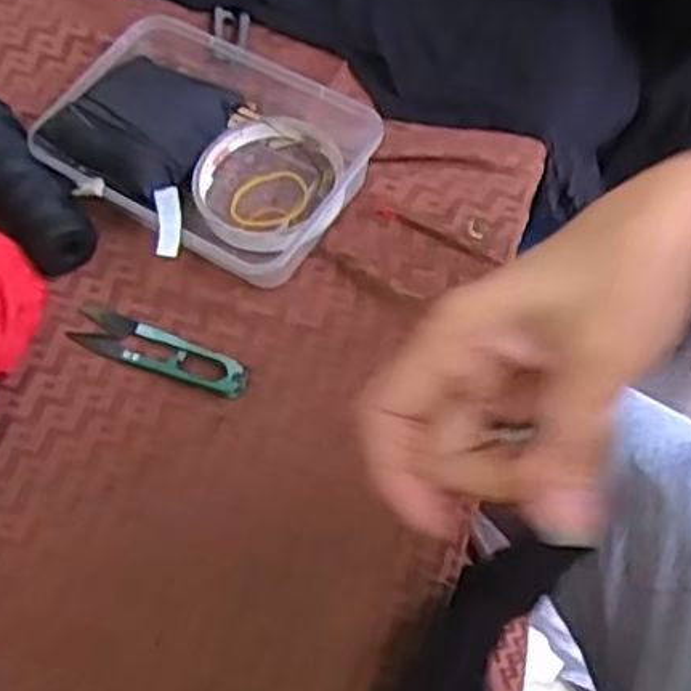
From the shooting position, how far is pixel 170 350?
0.51 metres

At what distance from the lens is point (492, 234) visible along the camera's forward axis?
0.53m

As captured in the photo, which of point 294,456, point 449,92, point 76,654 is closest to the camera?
point 76,654

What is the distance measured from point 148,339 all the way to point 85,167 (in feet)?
0.34

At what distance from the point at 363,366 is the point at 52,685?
0.22 meters

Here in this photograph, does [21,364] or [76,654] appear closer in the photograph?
[76,654]

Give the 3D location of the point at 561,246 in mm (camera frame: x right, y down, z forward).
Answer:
(71, -32, 306)

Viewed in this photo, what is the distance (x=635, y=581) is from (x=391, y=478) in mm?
301

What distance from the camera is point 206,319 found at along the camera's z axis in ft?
1.69

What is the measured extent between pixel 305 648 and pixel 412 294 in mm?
196

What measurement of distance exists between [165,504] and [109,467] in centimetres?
3.7

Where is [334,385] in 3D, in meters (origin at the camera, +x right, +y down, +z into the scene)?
(-0.006, 0.022, 0.498)

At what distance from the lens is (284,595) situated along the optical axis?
437 millimetres

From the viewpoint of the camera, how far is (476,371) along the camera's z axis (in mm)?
308

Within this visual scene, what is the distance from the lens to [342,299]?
51.7cm

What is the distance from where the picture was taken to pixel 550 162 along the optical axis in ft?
1.89

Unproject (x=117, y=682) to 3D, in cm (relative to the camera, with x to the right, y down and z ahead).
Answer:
(-10.3, 15.3, 41.8)

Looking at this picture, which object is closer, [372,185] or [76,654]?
[76,654]

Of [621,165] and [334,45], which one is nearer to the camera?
[334,45]

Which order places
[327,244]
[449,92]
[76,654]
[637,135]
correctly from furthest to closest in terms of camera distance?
[637,135], [449,92], [327,244], [76,654]

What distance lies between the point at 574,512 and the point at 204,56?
0.42 meters

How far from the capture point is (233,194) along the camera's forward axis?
21.55 inches

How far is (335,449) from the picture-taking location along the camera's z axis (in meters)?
0.48
